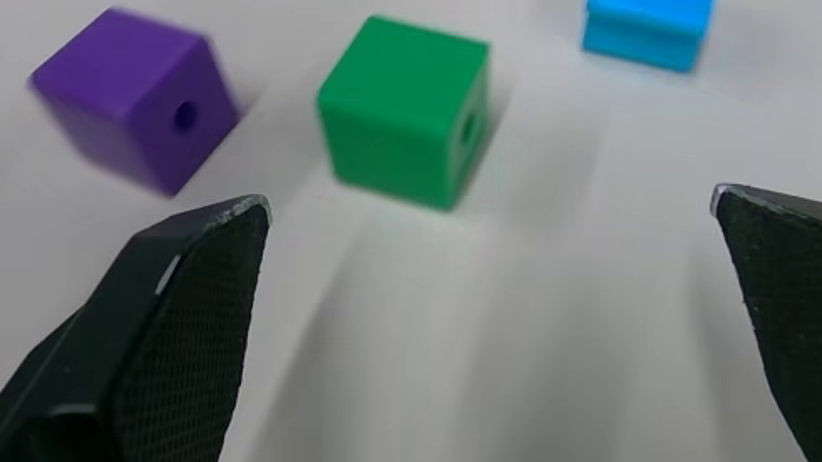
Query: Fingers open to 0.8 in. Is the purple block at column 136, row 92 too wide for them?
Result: yep
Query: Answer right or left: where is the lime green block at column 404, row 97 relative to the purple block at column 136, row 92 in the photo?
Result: right
